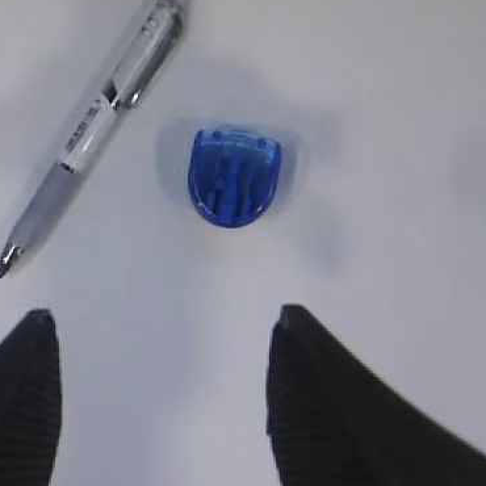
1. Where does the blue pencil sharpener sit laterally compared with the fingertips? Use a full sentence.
Compared with the fingertips, the blue pencil sharpener sits off to the side by 34 millimeters to the right.
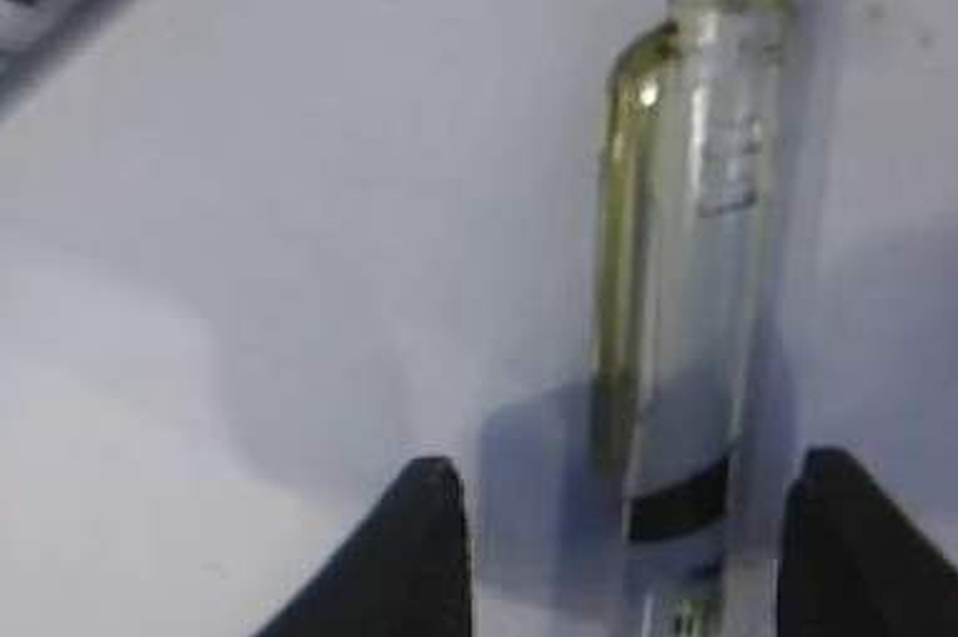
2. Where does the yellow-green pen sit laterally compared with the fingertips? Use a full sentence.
Compared with the fingertips, the yellow-green pen sits off to the side by 6 millimeters to the right.
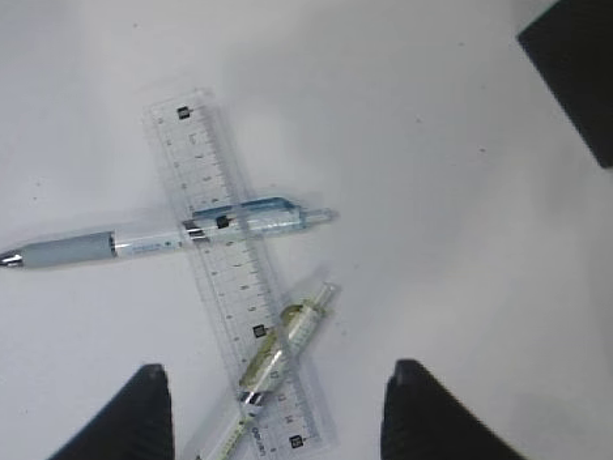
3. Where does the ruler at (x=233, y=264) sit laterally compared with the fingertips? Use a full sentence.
Compared with the fingertips, the ruler at (x=233, y=264) sits off to the side by 16 millimeters to the left.
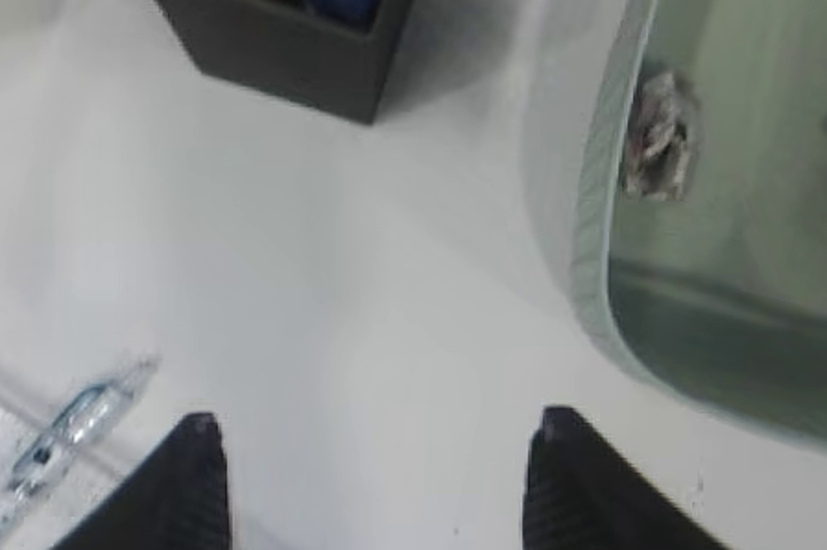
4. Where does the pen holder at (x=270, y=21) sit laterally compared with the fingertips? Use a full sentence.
Compared with the fingertips, the pen holder at (x=270, y=21) sits off to the side by 26 millimeters to the left.
